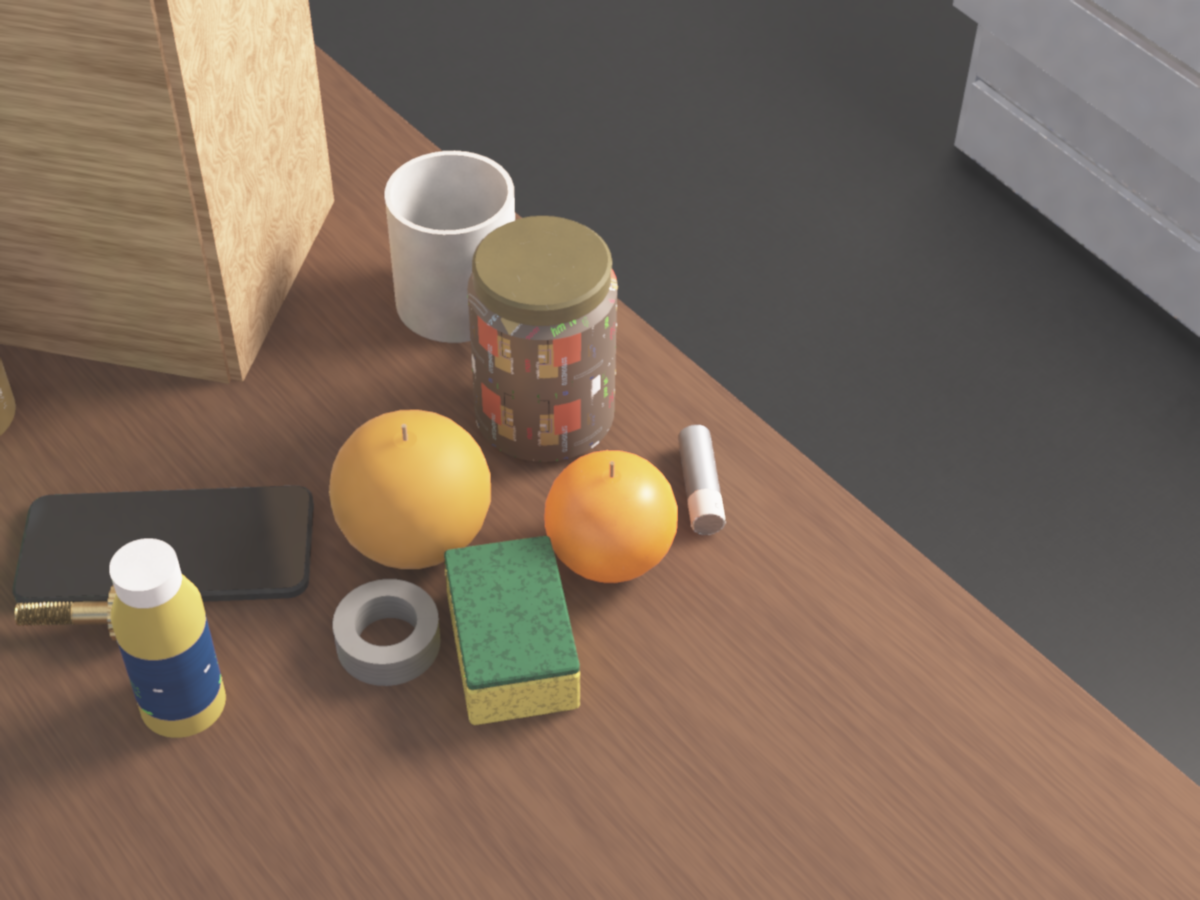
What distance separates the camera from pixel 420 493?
2.956 ft

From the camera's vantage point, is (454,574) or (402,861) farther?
(454,574)

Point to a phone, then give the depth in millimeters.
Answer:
[196, 523], 964 millimeters

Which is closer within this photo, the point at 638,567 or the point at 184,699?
the point at 184,699

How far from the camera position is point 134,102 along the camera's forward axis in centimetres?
90.1

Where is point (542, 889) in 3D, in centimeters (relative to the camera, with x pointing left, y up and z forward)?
(2.7, -20.3, 83.0)

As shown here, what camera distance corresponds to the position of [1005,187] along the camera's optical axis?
216.9cm

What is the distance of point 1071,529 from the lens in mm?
1810

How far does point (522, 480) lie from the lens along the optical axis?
997mm

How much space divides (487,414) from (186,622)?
0.229 m

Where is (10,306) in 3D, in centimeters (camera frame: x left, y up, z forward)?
(34.1, 8.3, 103.8)

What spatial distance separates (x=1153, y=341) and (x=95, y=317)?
52.10 inches

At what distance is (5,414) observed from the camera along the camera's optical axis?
3.301 ft

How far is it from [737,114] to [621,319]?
1235mm

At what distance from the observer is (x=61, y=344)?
1.053 m

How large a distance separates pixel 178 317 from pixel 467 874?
1.214 ft

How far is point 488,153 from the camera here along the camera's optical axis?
7.226ft

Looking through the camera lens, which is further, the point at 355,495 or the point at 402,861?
the point at 355,495
